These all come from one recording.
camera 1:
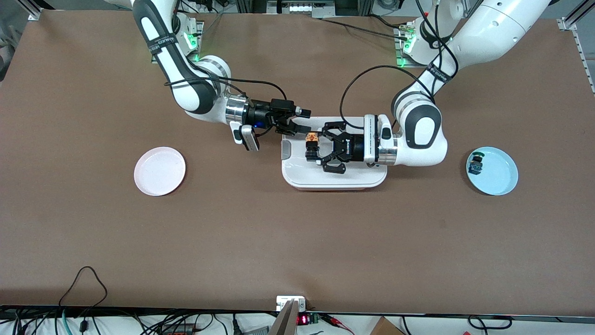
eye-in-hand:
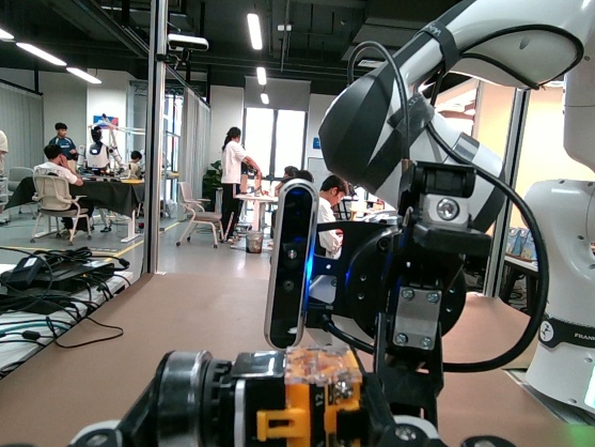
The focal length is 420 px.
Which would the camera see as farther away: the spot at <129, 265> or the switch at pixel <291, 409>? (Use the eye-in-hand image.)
The spot at <129, 265>.
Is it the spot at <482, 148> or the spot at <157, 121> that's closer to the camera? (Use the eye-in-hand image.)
The spot at <482, 148>.
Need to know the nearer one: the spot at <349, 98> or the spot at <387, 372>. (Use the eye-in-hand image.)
The spot at <387, 372>.
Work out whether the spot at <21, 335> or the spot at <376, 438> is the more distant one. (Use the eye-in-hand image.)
The spot at <21, 335>.
